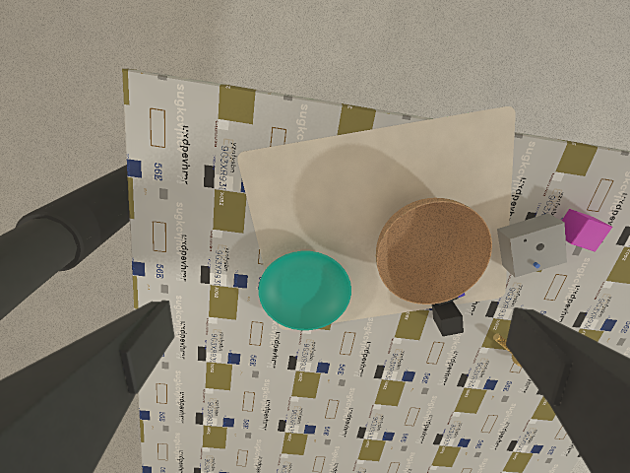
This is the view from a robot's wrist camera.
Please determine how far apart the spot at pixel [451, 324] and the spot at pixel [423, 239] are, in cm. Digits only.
13.4
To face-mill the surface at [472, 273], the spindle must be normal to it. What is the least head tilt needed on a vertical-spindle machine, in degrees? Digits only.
81
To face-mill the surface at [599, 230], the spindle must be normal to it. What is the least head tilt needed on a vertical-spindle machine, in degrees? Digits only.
0
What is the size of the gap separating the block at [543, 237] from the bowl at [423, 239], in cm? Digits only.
3.8
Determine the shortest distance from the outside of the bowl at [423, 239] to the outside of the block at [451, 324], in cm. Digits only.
4.4
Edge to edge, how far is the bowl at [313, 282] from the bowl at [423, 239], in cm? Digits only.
4.6
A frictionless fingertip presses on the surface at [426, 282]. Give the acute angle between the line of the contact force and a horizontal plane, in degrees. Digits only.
31
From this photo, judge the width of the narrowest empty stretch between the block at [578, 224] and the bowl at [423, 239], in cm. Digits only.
12.1
